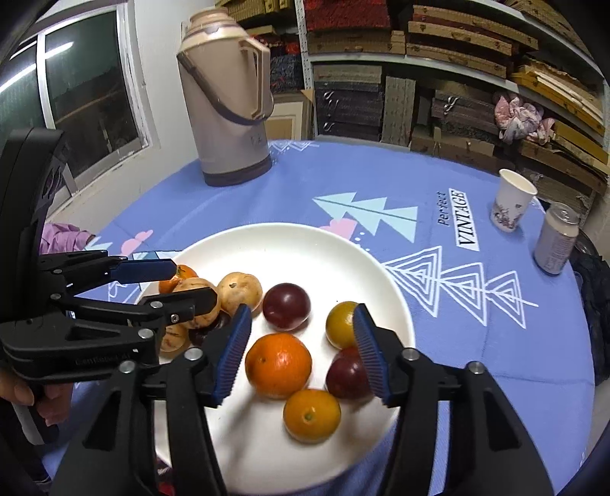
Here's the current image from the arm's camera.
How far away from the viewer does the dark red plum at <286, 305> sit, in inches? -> 6.8 inches
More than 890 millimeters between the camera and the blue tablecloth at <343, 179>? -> no
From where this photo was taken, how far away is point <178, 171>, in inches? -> 21.0 inches
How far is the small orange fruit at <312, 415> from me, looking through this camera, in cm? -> 11.1 centimeters
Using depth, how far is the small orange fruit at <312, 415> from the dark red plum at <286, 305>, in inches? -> 3.3 inches
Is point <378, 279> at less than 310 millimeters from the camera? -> yes
